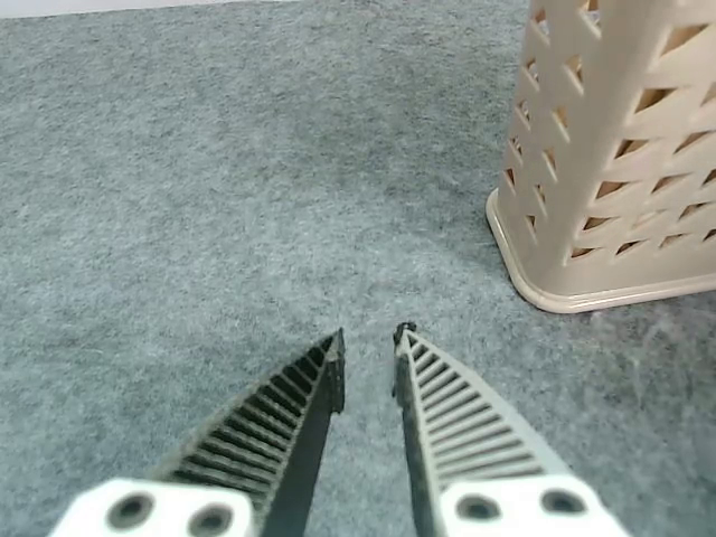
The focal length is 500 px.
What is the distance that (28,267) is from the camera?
23.5 centimetres

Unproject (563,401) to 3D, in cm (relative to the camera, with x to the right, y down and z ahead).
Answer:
(7.2, 4.7, 17.8)

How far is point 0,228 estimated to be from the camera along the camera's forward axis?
0.25 meters

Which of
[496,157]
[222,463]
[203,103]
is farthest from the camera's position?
[203,103]

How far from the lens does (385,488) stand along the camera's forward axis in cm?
16.5

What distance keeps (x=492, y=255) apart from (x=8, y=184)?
256 millimetres

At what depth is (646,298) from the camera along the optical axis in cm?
19.7

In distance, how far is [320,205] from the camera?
0.25 m

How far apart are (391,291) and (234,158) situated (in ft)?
0.40

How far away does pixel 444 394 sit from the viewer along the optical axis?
9.9cm

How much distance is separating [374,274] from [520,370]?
7.1 centimetres

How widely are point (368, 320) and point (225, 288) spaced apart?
6.5 centimetres

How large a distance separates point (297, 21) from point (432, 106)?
0.452 ft

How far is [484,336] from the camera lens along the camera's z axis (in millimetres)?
195

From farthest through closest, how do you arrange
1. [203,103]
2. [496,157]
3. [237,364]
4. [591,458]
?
1. [203,103]
2. [496,157]
3. [237,364]
4. [591,458]

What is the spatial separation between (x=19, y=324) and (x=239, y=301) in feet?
0.31

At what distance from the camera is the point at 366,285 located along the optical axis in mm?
214

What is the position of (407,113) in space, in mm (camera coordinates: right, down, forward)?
(28, -87, 285)

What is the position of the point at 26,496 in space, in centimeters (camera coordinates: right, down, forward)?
(-11.3, 7.8, 17.1)

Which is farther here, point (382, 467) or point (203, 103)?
point (203, 103)

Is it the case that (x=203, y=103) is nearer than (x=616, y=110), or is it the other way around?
(x=616, y=110)

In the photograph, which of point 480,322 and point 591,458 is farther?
point 480,322

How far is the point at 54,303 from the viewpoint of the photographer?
8.70 inches
